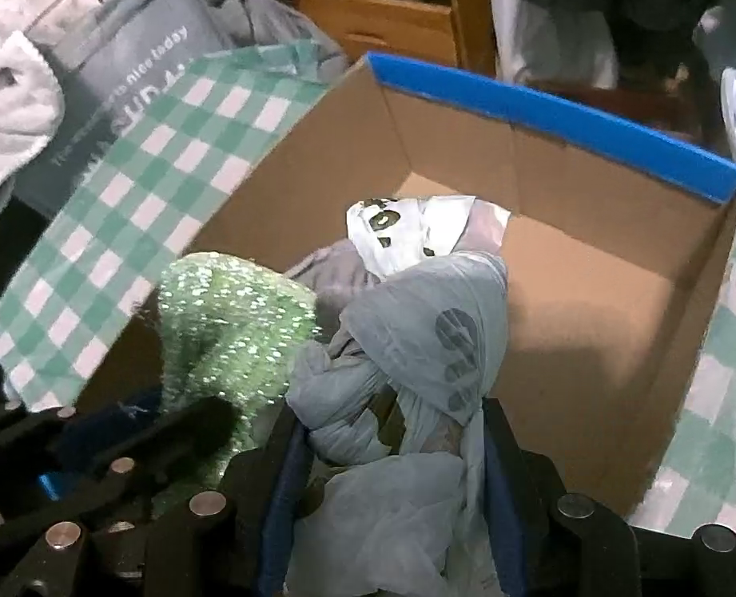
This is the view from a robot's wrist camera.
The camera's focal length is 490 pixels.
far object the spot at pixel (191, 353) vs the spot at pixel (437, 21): The spot at pixel (437, 21)
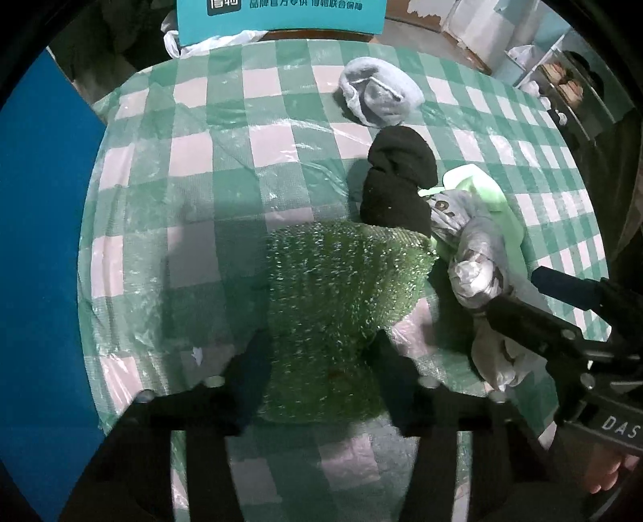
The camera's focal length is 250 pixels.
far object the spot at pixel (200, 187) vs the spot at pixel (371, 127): The spot at pixel (371, 127)
